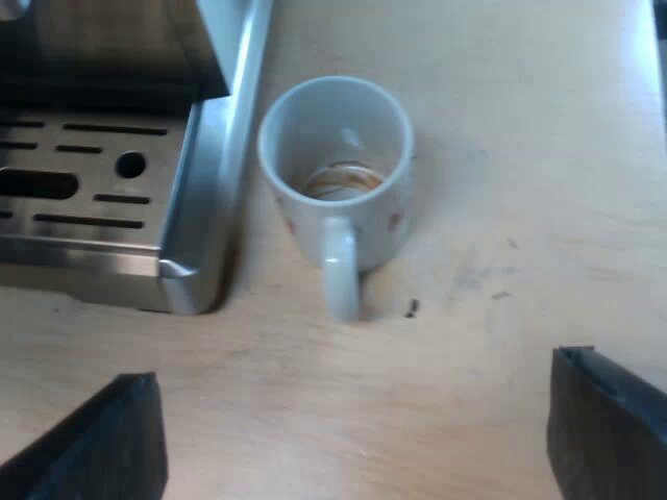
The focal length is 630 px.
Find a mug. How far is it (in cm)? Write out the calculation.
Position in the image: (335, 143)
Edge pixels: (305, 82), (388, 257)
Apparent size = sqrt((388 - 305)^2 + (257 - 82)^2) = 194 px
Actual size ≈ 11.7 cm
Distance from the camera = focal length * actual size / apparent size = 630 * 11.7 / 194 = 38.0 cm
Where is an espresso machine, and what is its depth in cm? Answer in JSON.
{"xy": [128, 96], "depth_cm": 40.4}
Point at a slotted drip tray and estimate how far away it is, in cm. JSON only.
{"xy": [89, 177], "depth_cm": 38.1}
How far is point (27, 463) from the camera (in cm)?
7.7
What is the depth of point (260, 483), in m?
0.362
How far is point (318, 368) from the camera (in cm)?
38.6
